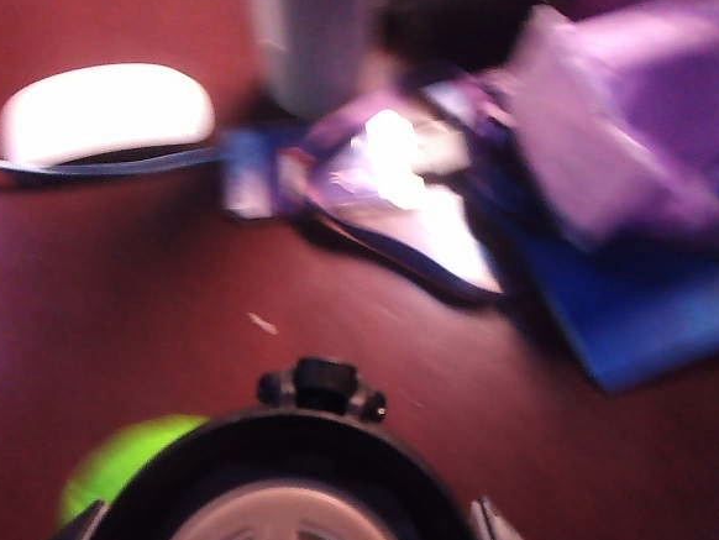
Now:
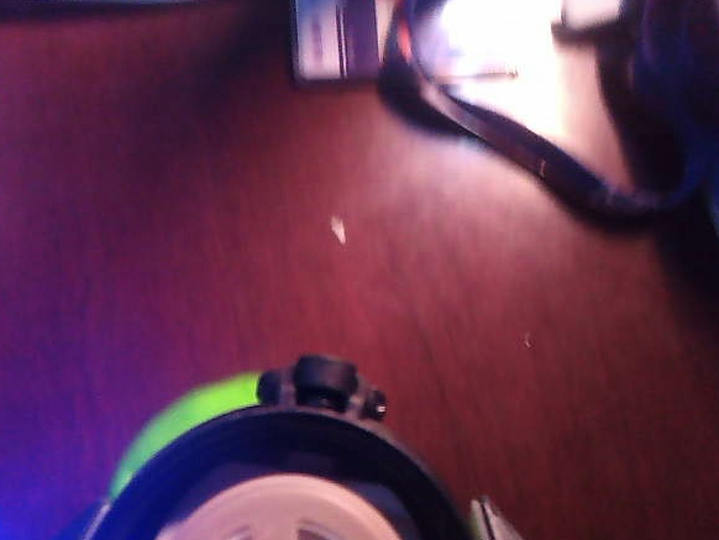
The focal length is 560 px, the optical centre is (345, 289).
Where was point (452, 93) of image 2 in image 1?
[349, 220]
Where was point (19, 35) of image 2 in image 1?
[29, 198]
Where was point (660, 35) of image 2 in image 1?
[495, 174]
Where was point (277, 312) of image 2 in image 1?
[213, 389]
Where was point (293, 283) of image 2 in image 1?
[227, 366]
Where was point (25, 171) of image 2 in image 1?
[24, 293]
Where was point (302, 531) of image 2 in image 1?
moved
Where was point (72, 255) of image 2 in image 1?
[54, 353]
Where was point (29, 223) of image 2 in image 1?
[23, 331]
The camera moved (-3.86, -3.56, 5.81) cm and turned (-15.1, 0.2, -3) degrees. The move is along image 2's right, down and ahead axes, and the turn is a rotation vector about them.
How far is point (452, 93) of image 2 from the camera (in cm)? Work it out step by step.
Match in image 1: (349, 220)
Lens distortion: small
With the camera's turn undone = (349, 220) rotated by (15.1, -0.2, 3) degrees = (355, 62)
Disparity in x = 355 − 452 = -97 px
Pixels from centre = 355 − 345 = 10 px
Depth = (focal length × move right − pixels from centre × move ahead) / disparity = (560 × (-3.86) − 10 × 5.81) / (-97) = (-2161.6 − 58.1) / (-97) = -2219.7 / (-97) = 22.9 cm
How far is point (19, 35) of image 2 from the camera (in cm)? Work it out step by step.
Match in image 1: (29, 198)
Lens distortion: small
With the camera's turn undone = (29, 198) rotated by (15.1, -0.2, 3) degrees = (8, 17)
Disparity in y = 17 − 35 = -18 px
Pixels from centre = 17 − 289 = -272 px
Depth = (focal length × move down − pixels from centre × move ahead) / disparity = (560 × (-3.56) − (-272) × 5.81) / (-18) = (-1993.6 − (-1580.32)) / (-18) = -413.28 / (-18) = 23.0 cm
